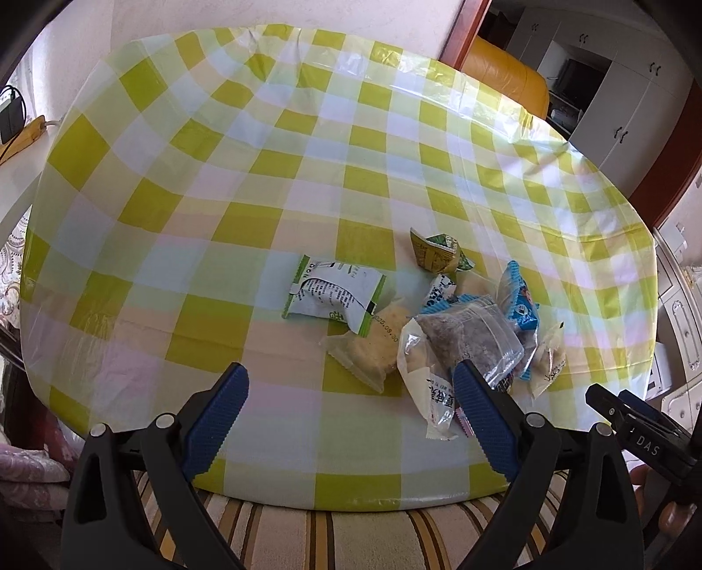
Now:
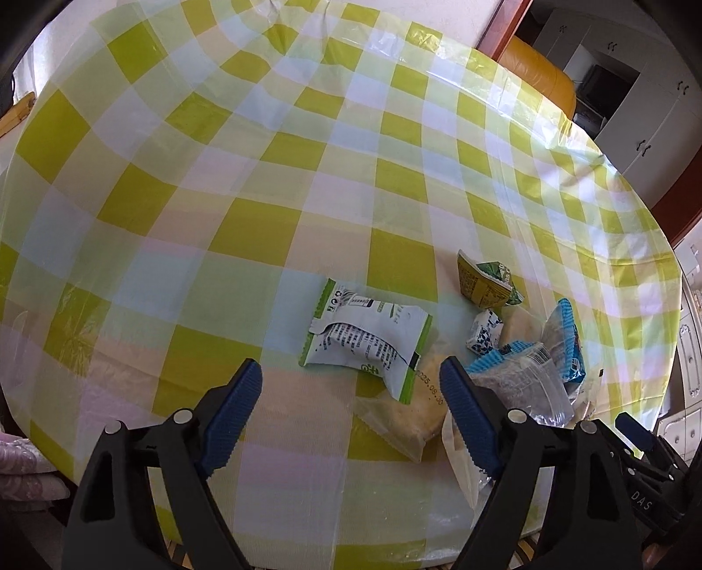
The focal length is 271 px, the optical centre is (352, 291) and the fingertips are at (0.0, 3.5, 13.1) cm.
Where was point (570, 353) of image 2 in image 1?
[515, 300]
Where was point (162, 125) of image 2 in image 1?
[168, 146]
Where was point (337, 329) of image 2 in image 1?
[308, 283]
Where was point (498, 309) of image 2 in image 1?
[452, 275]
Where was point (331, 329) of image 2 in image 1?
[304, 285]
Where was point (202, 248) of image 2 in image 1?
[206, 239]
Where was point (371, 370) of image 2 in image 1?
[337, 316]
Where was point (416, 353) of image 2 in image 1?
[372, 302]
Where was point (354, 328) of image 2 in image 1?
[321, 281]
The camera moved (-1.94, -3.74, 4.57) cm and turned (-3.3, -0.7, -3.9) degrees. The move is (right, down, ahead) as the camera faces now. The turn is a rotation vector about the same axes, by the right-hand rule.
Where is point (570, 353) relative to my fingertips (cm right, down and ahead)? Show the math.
Same point in image 1: (515, 300)
Lens distortion: too large to triangulate
Depth by eye ≈ 13.6 cm
Right of the camera ≈ 14.8 cm
Down from the camera ≈ 4.2 cm
Offset = (right, down, depth) − fingertips = (14.8, 4.2, 13.6) − (0.0, 3.5, 13.1) = (14.8, 0.7, 0.5) cm
Between the fingers? no
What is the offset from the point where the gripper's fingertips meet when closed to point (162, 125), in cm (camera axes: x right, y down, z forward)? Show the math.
Same point in image 1: (168, 146)
Lens distortion: noticeable, but triangulation still works here
With the camera's turn undone = (168, 146) rotated by (3.3, 0.7, 3.9) degrees = (178, 114)
Disparity in x = 178 − 162 = 16 px
Pixels from centre = 178 − 352 = -174 px
Depth = (focal length × move right − pixels from centre × move ahead) / disparity = (271 × (-1.94) − (-174) × 4.57) / 16 = (-525.74 − (-795.18)) / 16 = 269.44 / 16 = 16.8 cm
Right of the camera ≈ -17.5 cm
Down from the camera ≈ -15.4 cm
Offset = (right, down, depth) − fingertips = (-17.5, -15.4, 16.8) − (0.0, 3.5, 13.1) = (-17.5, -18.9, 3.7) cm
Between the fingers? no
